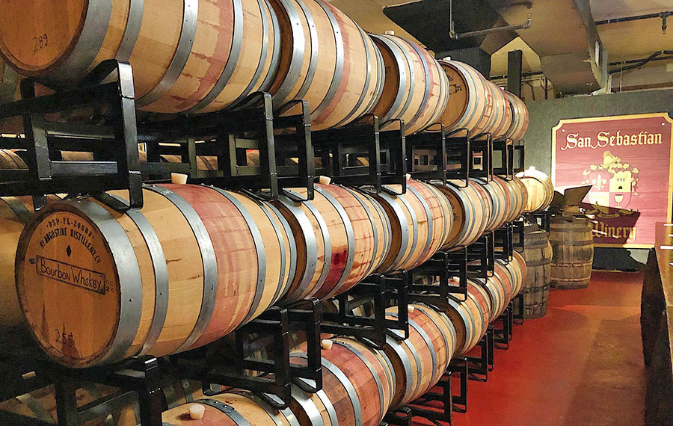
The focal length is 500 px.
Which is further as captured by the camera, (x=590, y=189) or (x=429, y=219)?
(x=590, y=189)

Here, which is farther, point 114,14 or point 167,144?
point 167,144

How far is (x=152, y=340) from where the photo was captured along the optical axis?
4.33 feet

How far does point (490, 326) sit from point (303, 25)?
147 inches

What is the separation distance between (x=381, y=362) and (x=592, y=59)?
7069mm

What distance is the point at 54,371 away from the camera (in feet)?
4.66

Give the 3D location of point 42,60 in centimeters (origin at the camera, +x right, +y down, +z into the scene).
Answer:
(-72, -37, 123)

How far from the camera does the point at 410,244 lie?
2.70 meters

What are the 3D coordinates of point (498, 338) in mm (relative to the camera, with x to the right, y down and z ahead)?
(1800, 1401, 5570)

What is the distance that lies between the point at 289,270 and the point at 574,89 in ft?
31.2

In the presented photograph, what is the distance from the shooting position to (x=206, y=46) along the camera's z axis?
1481mm

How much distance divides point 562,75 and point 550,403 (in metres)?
6.08

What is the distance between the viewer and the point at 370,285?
264 centimetres

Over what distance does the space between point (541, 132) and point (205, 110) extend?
9.15 metres

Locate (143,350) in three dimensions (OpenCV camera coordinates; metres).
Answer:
(-0.51, 0.37, 1.34)

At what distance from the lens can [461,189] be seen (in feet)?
12.3

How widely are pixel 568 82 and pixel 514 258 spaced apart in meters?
4.69

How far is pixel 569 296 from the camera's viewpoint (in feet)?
24.5

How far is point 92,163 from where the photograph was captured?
4.54ft

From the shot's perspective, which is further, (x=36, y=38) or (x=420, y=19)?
(x=420, y=19)

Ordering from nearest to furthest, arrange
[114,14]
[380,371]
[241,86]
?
[114,14] → [241,86] → [380,371]

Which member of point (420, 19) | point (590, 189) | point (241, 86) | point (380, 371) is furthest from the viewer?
point (590, 189)

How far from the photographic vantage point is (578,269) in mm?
7754
